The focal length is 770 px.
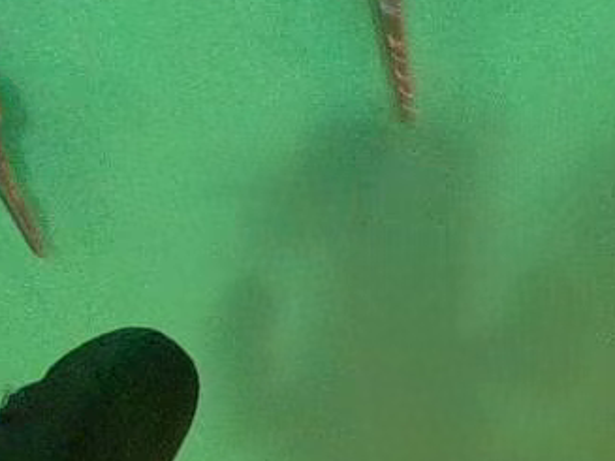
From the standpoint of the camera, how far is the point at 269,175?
19.8cm

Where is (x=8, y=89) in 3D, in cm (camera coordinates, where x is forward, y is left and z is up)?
(18.8, 6.9, 3.2)

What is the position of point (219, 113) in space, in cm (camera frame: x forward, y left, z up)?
(19.0, 2.1, 2.7)

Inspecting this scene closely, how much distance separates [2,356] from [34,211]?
52 millimetres

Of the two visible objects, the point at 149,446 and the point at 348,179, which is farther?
the point at 348,179

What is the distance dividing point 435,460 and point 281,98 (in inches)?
5.16

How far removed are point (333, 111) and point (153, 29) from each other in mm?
45

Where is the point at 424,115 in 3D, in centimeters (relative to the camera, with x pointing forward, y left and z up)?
(18.8, -2.8, 2.7)

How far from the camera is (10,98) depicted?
0.189m

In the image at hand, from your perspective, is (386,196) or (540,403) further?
(540,403)

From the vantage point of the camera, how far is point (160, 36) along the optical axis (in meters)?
0.181

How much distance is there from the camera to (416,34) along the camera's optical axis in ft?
0.586

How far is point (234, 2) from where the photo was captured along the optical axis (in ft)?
0.579

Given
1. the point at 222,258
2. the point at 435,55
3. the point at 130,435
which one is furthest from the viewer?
the point at 222,258

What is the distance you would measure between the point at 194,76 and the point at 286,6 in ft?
0.089

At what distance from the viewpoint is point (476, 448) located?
24.3 centimetres

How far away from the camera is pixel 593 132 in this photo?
189mm

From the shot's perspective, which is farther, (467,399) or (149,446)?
(467,399)

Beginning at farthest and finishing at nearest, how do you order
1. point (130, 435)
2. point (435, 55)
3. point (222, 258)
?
point (222, 258), point (435, 55), point (130, 435)

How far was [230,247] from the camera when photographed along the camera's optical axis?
208mm

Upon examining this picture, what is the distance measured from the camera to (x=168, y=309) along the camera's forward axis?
8.61 inches
